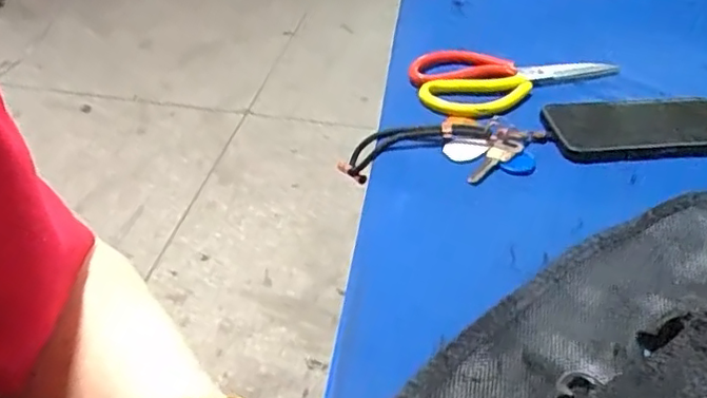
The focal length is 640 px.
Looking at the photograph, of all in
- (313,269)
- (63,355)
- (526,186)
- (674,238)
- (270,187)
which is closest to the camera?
(63,355)

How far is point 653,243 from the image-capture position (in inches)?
17.68

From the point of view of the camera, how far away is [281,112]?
2.02 meters

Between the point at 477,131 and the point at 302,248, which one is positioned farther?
the point at 302,248

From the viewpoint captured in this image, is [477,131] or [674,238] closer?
[674,238]

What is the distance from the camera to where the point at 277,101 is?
2.07 meters

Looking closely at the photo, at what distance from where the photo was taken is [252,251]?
1553 millimetres

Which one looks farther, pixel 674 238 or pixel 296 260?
pixel 296 260

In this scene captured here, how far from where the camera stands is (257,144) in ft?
6.26

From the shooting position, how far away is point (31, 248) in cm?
28.4

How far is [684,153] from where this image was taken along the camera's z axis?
0.55 m

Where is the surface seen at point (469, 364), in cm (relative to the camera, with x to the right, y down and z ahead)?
(6.7, 9.6, 37.6)

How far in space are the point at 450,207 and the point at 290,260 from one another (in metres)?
1.06

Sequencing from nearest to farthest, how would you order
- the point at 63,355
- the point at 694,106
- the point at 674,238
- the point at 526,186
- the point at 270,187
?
the point at 63,355 → the point at 674,238 → the point at 526,186 → the point at 694,106 → the point at 270,187

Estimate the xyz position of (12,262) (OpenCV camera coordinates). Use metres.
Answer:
(-0.147, 0.027, 0.278)

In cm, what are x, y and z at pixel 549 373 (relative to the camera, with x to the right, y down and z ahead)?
(11.1, 9.9, 36.8)

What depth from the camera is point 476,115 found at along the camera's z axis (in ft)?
1.93

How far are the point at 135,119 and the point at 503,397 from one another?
5.749ft

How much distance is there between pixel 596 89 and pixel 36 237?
1.759 feet

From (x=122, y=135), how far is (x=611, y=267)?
1.69 meters

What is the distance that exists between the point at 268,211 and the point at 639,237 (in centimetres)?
127.1

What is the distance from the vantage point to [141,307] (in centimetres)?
34.3

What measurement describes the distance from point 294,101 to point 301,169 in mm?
323
